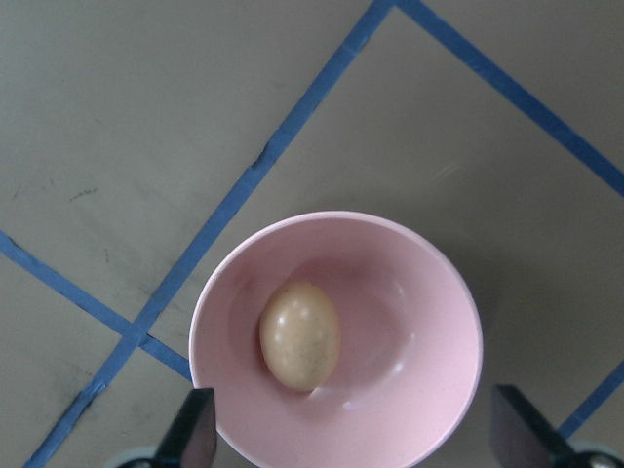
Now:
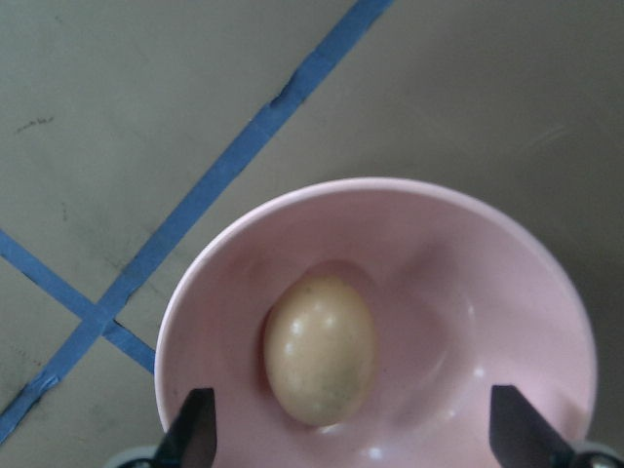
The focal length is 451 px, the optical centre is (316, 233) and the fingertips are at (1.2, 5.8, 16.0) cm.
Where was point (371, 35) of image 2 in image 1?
[317, 116]
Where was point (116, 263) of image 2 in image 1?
[147, 290]
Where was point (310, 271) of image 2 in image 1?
[289, 279]
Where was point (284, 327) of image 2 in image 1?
[273, 321]
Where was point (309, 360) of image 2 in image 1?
[292, 343]
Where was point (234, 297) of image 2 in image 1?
[236, 303]
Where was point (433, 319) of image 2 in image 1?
[379, 305]
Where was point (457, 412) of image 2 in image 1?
[402, 368]
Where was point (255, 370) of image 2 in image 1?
[256, 357]
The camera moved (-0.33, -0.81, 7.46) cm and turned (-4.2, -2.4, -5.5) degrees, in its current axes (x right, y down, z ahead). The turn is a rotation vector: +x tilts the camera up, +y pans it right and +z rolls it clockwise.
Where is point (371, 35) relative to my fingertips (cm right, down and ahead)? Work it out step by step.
In image 1: (317, 116)
Lens distortion: small
With the camera's turn undone = (317, 116) rotated by (4.2, 2.4, 5.5) degrees = (349, 81)
Shift in y = 81 - 35 = 46 px
Pixels from centre = 81 - 233 = -152 px
Depth = (focal length * move down - pixels from centre * move ahead) / shift = (451 * (-0.81) - (-152) * 7.46) / 46 = (-365.31 - (-1133.92)) / 46 = 768.61 / 46 = 16.7 cm
Right of the camera = (x - centre x) * depth / focal length = (371 - 316) * 16.7 / 451 = 2.0 cm
Down from the camera = (y - centre y) * depth / focal length = (35 - 233) * 16.7 / 451 = -7.3 cm
From the fingertips = (right, down, depth) - fingertips = (2.0, -7.3, 16.7) - (1.2, 5.8, 16.0) = (0.8, -13.1, 0.7) cm
If I closed now, would that point be between the fingertips? no
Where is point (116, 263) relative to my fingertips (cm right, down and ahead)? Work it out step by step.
In image 1: (147, 290)
Lens distortion: small
With the camera's turn undone = (147, 290) rotated by (4.2, 2.4, 5.5) degrees = (166, 241)
Shift in x = 166 - 116 = 50 px
Pixels from centre = 166 - 316 = -150 px
Depth = (focal length * move right - pixels from centre * move ahead) / shift = (451 * (-0.33) - (-150) * 7.46) / 50 = (-148.83 - (-1119)) / 50 = 970.17 / 50 = 19.4 cm
Right of the camera = (x - centre x) * depth / focal length = (116 - 316) * 19.4 / 451 = -8.6 cm
Down from the camera = (y - centre y) * depth / focal length = (263 - 233) * 19.4 / 451 = 1.3 cm
From the fingertips = (right, down, depth) - fingertips = (-8.6, 1.3, 19.4) - (1.2, 5.8, 16.0) = (-9.8, -4.5, 3.4) cm
If I closed now, would that point be between the fingertips? no
